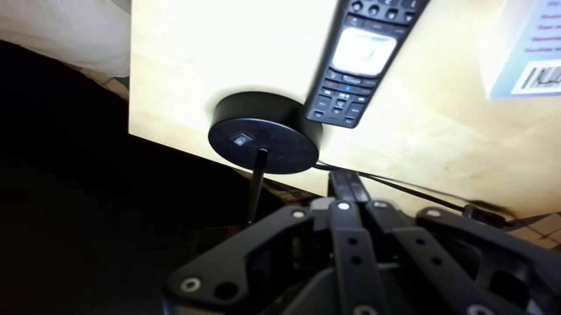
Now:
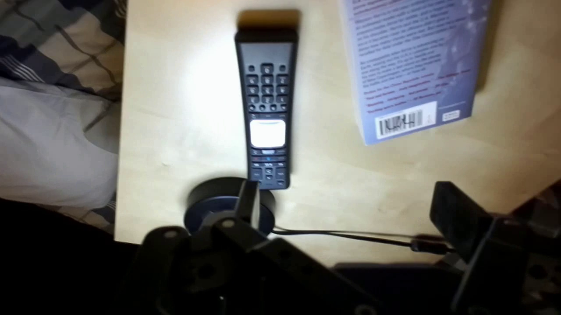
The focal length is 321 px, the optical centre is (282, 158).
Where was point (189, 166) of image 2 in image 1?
[223, 68]
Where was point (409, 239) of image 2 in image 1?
[463, 203]
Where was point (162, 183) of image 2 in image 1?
[185, 83]
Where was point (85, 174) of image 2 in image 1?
[104, 37]
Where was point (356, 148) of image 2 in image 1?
[459, 93]
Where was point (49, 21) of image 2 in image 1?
out of view
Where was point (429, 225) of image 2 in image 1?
[495, 194]
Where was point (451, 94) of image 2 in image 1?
out of view
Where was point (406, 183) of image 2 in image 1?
[499, 147]
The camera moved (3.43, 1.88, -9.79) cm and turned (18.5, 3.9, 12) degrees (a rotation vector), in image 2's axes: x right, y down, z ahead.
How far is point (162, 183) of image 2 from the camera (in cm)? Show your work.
Same point in image 1: (185, 83)
Lens distortion: small
Without the rotation = (185, 83) rotated by (-18.5, -3.9, -12) degrees = (159, 211)
Parallax in y = 211 − 183 = 28 px
Pixels from centre = 211 − 158 = 53 px
Depth = (focal length × move down − pixels from centre × move ahead) / parallax = (321 × 1.88 − 53 × (-9.79)) / 28 = (603.48 − (-518.87)) / 28 = 1122.35 / 28 = 40.1 cm
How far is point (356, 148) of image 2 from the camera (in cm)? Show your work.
Same point in image 1: (459, 93)
Lens distortion: small
Without the rotation = (459, 93) rotated by (-18.5, -3.9, -12) degrees = (421, 166)
Parallax in x = 421 − 356 = 65 px
Pixels from centre = 421 − 282 = 139 px
Depth = (focal length × move right − pixels from centre × move ahead) / parallax = (321 × 3.43 − 139 × (-9.79)) / 65 = (1101.03 − (-1360.81)) / 65 = 2461.84 / 65 = 37.9 cm
